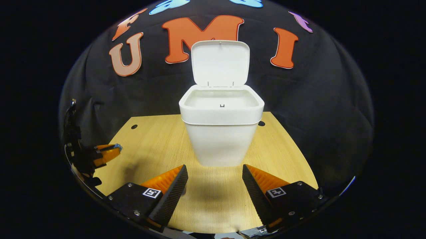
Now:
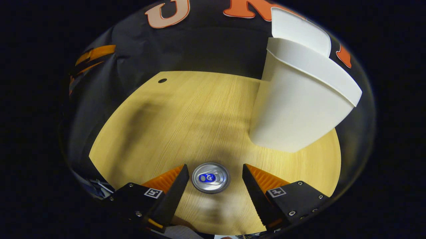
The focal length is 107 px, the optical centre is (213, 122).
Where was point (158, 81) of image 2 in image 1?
[131, 127]
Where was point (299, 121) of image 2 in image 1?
[216, 146]
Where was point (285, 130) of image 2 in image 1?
[212, 153]
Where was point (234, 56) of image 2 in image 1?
hidden
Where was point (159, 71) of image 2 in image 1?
[130, 116]
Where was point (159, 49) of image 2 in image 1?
[127, 99]
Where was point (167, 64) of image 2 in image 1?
[135, 110]
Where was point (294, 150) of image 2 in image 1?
[237, 164]
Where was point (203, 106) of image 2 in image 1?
[165, 145]
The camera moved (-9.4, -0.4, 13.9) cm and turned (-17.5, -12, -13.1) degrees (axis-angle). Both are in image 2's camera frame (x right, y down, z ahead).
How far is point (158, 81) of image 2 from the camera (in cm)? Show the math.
In image 1: (131, 127)
Lens distortion: too large to triangulate
Depth ≈ 49.0 cm
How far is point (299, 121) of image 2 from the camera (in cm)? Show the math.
In image 1: (216, 146)
Lens distortion: too large to triangulate
Depth ≈ 14.4 cm
